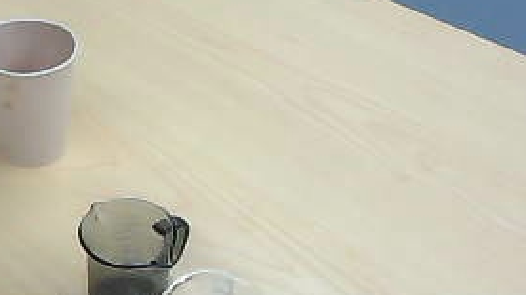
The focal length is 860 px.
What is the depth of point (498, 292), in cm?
56.8
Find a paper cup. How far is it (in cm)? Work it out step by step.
Location: (27, 56)
Opposite edges: (26, 19), (26, 164)
Apparent size = 164 - 19 = 145 px
Physical size ≈ 10.9 cm
Depth = focal length · physical size / apparent size = 860 · 10.9 / 145 = 64.6 cm
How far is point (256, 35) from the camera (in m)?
0.821
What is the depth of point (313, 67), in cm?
78.0
